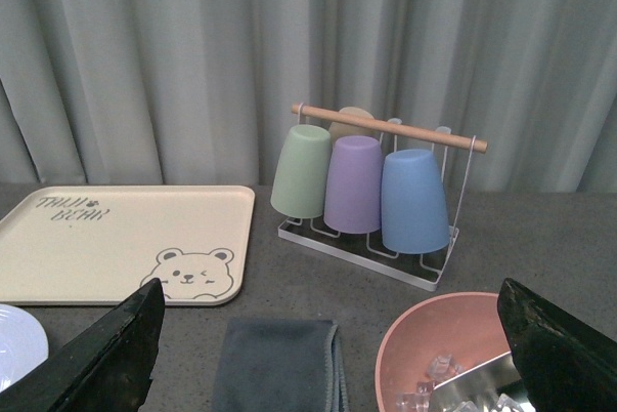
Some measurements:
1. How far is the pink bowl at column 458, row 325 in front of your fingers, counting only the direction they point? Answer in millimeters. Digits only.
177
2. left or right of the jaws: the pink bowl
right
